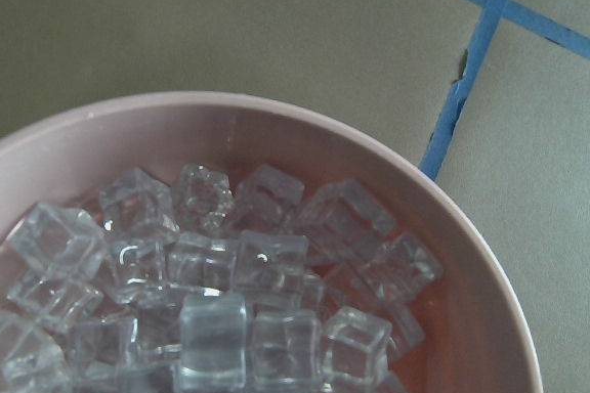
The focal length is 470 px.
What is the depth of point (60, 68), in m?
0.219
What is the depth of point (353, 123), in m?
0.233
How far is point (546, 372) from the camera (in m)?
0.245
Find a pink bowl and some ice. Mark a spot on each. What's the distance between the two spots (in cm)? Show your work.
Pink bowl: at (472, 377), depth ≈ 16.3 cm
Ice: at (202, 195), depth ≈ 18.1 cm
Difference in the image plane ≈ 11.4 cm
Depth difference = 18.1 − 16.3 = 1.8 cm
Total distance = √(difference in the image plane² + depth difference²) = √(11.4² + 1.8²) = 11.5 cm
